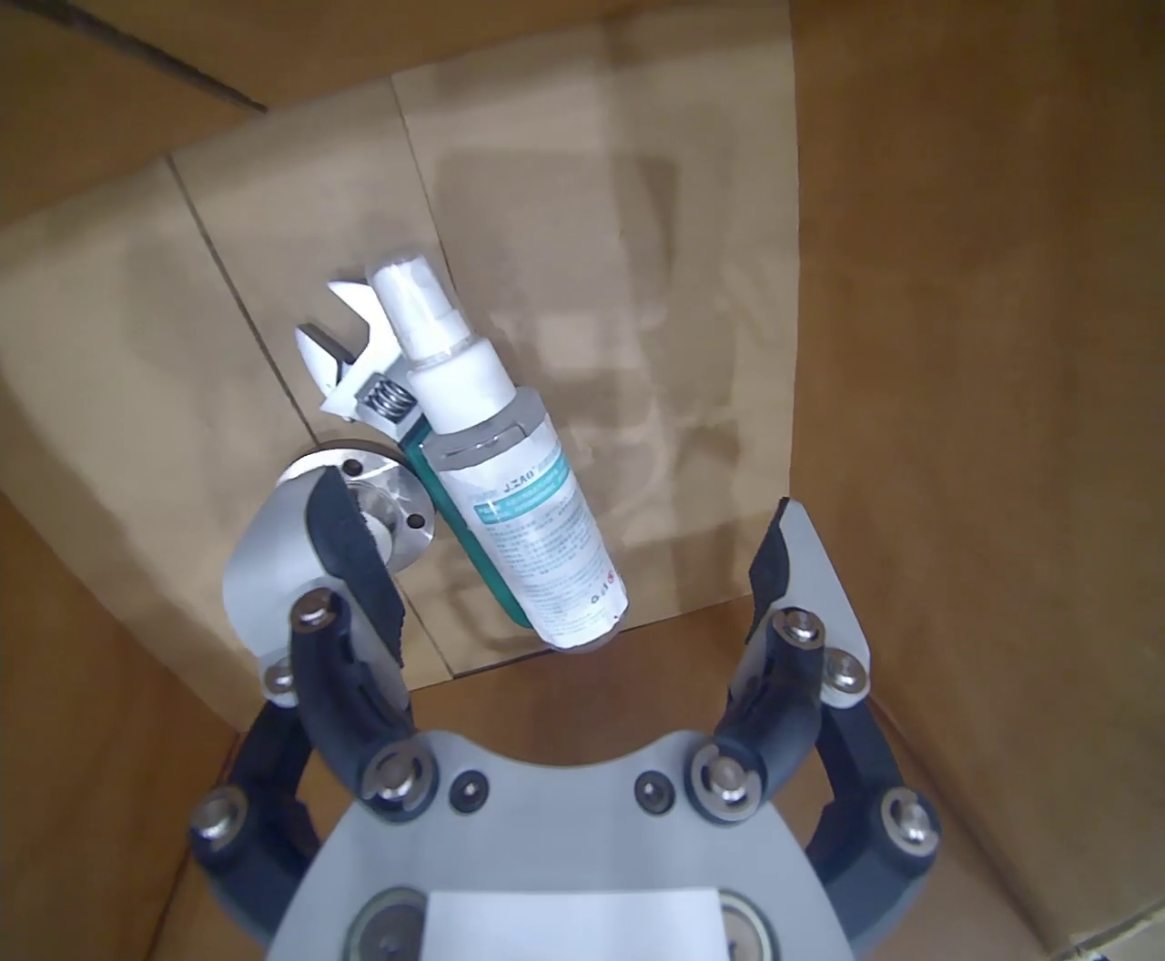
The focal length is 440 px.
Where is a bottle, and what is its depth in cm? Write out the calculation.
Pixel: (495, 449)
Edges: (439, 478), (552, 427)
Size in pixels = √((552 - 439)² + (478 - 427)²) = 124 px
Real size ≈ 3.5 cm
Depth = focal length × real size / size in pixels = 440 × 3.5 / 124 = 12.4 cm
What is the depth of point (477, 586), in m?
0.191
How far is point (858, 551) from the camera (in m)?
0.153
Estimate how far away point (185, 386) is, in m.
0.126
